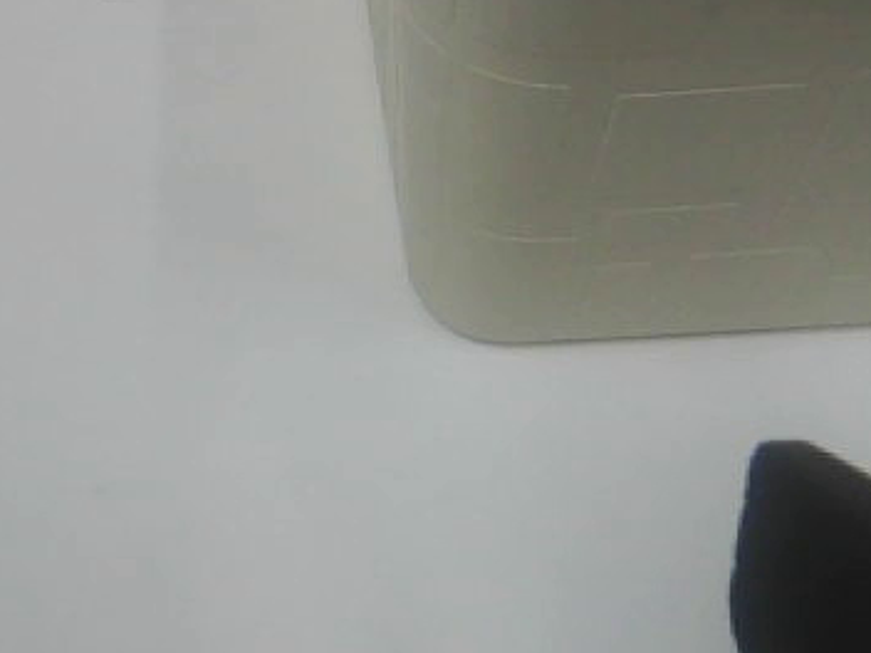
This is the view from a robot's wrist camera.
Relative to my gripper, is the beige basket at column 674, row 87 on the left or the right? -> right
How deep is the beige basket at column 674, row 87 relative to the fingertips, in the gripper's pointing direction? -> approx. 202mm
